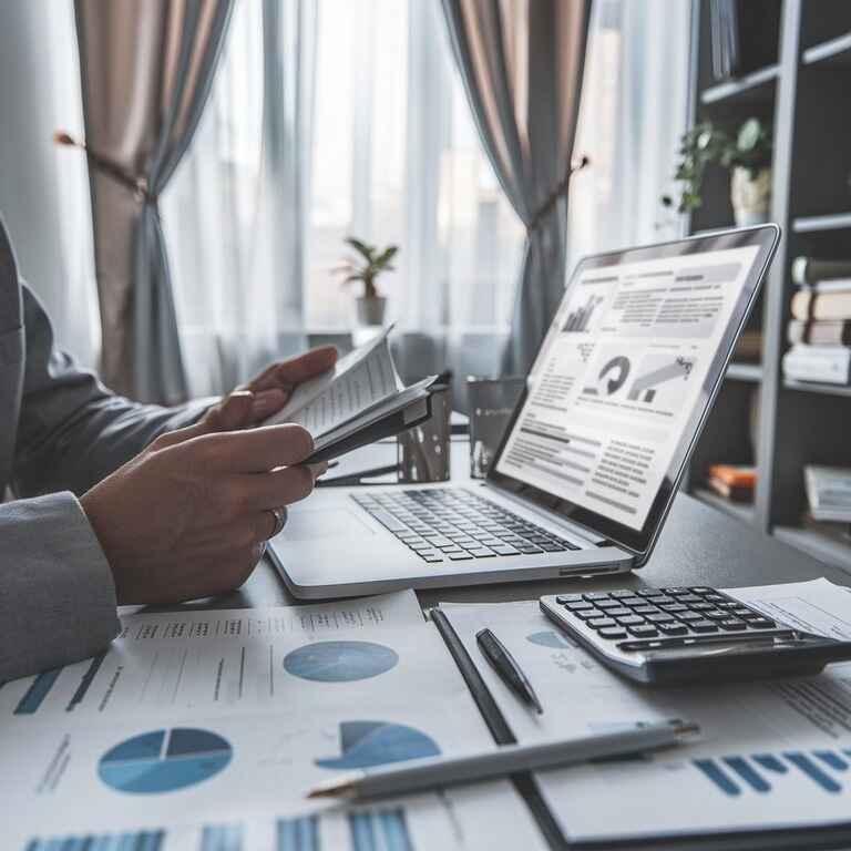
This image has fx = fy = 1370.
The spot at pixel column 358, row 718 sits 0.610 m from the camera.
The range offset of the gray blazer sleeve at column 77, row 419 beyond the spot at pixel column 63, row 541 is 0.412 m.
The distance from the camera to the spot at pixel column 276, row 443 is 0.727 m.
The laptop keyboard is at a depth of 0.872 m.
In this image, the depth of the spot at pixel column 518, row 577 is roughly 0.775 m.
